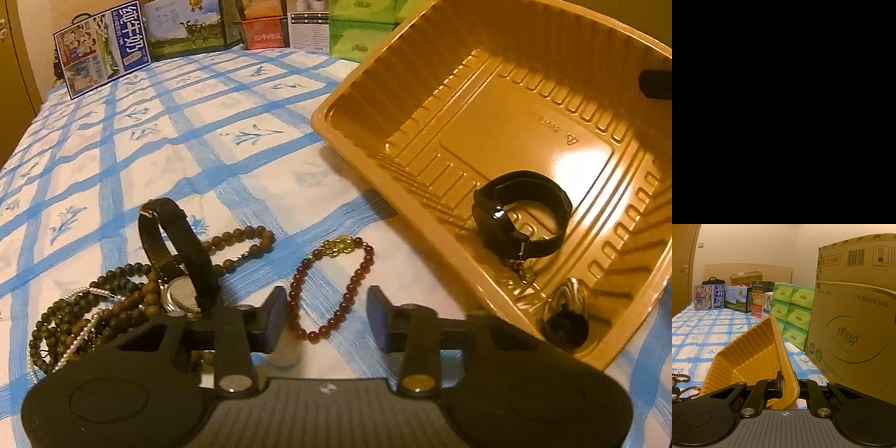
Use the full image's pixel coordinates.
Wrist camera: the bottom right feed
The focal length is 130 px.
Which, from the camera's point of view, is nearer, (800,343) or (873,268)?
(873,268)

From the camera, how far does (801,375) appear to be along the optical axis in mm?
357

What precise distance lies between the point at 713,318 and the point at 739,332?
0.329 metres

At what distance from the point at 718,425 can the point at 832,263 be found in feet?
1.303

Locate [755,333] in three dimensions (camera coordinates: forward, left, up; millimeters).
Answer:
(334, 75, 8)

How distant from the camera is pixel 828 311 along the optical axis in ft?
1.133

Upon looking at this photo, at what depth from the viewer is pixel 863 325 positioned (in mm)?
226

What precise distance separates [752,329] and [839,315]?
22.5 centimetres

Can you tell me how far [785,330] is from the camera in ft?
1.898

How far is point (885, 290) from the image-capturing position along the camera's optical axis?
165 mm

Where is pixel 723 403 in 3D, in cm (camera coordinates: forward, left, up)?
(5.5, 3.2, -3.5)

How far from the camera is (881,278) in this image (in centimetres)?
16.9

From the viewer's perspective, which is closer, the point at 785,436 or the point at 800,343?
the point at 785,436

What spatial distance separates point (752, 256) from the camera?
1.615 m

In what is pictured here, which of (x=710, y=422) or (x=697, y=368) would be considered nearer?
(x=710, y=422)

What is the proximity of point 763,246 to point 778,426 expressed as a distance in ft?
6.943

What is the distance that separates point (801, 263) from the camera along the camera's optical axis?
5.249ft

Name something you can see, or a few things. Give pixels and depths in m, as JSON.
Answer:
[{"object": "tilted gold tray", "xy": [755, 355], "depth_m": 0.347}]
